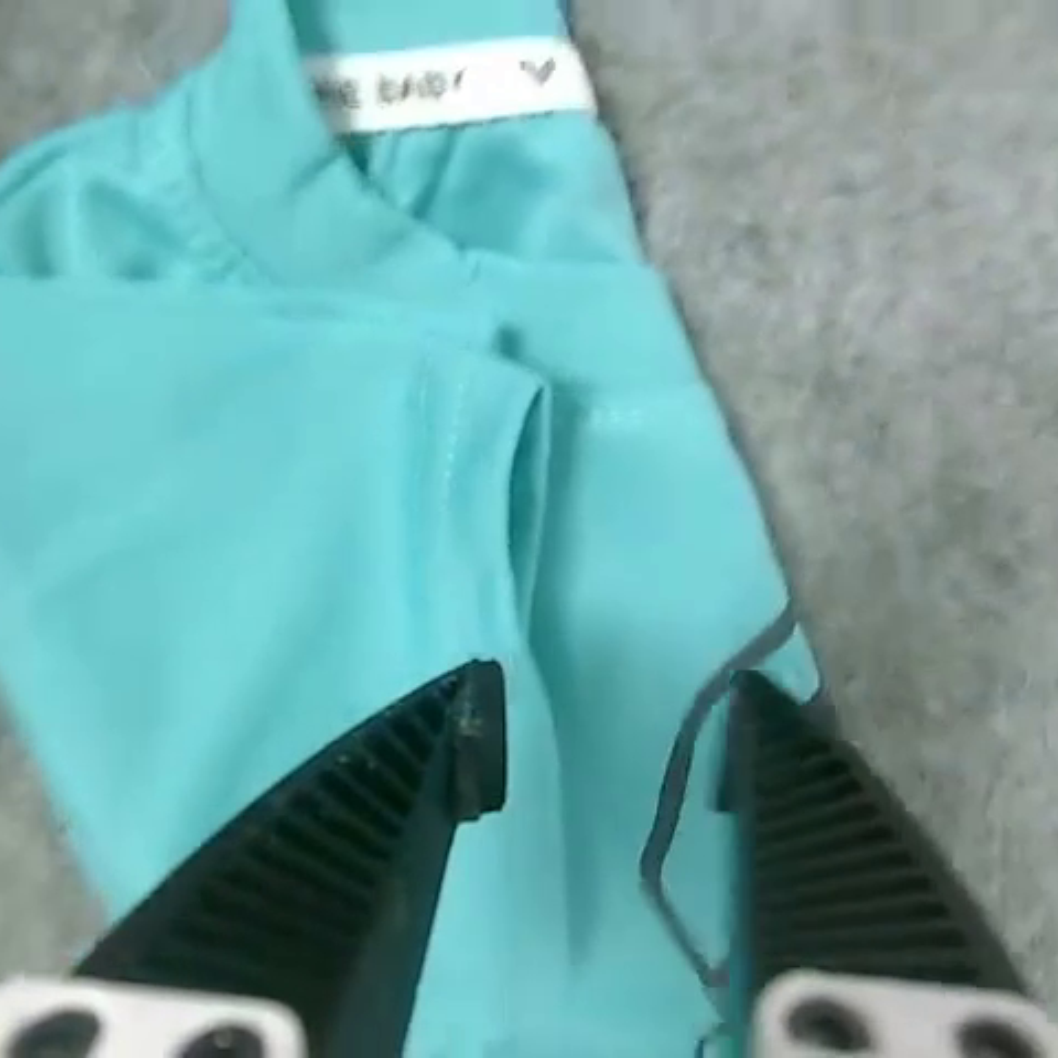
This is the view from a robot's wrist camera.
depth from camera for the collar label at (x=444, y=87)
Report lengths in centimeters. 15.8 cm, roughly.
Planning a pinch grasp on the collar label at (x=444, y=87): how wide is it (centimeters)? My estimate is 1.2 cm.
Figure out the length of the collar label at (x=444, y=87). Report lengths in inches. Estimated 1.7 in.
